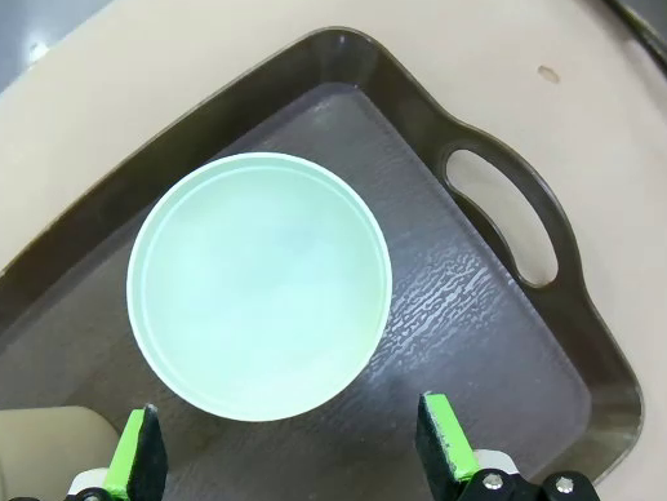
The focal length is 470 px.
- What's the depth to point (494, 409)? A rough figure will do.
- 23 centimetres
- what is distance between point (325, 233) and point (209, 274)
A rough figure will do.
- 5 centimetres
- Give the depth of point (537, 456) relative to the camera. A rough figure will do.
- 22 centimetres
